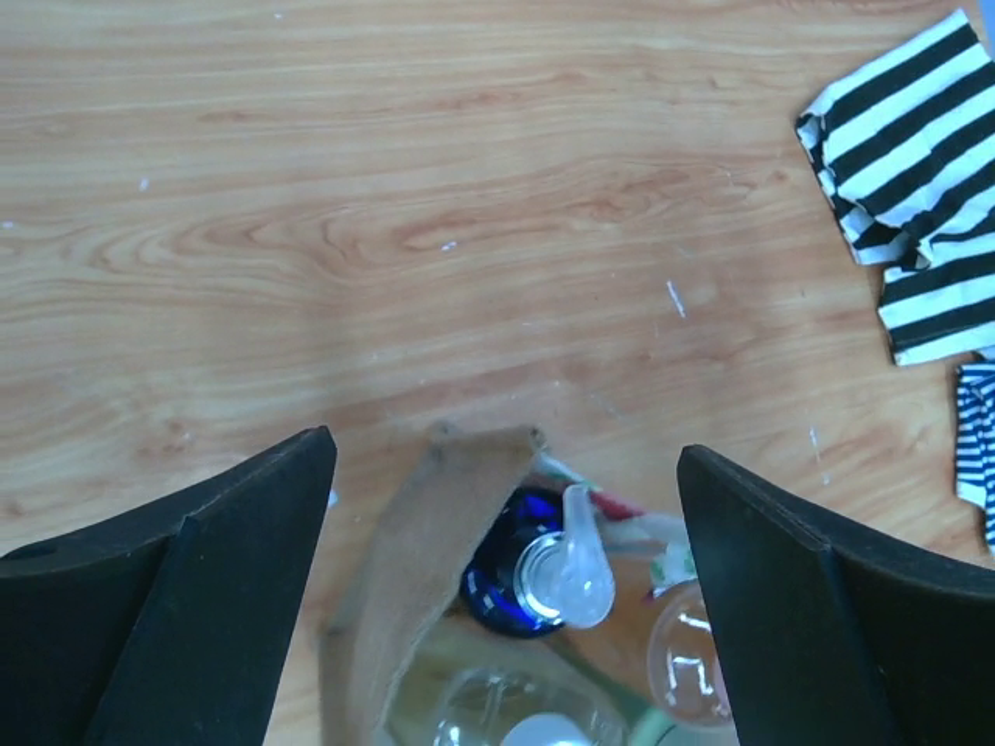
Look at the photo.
The distance from the fingertips to the blue pump bottle @ 544,577 is 5.9 cm.
